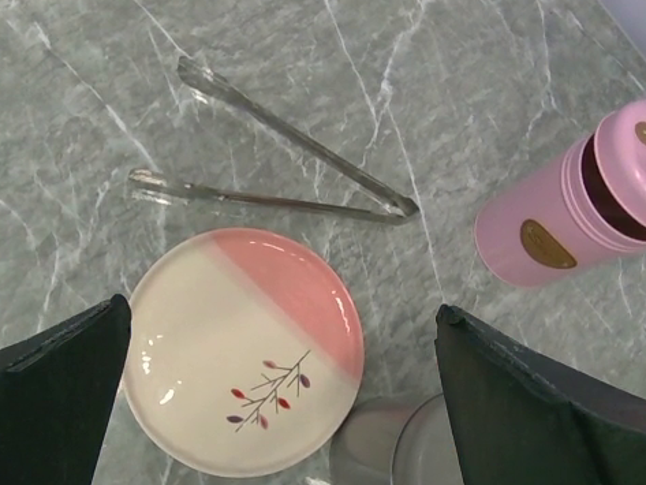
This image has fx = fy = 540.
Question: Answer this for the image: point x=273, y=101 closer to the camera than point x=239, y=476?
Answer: No.

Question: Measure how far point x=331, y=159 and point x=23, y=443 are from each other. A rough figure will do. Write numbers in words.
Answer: Forty-seven centimetres.

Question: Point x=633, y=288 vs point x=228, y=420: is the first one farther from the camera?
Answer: Yes.

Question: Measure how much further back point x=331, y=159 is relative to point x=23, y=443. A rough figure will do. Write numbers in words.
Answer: Forty-five centimetres.

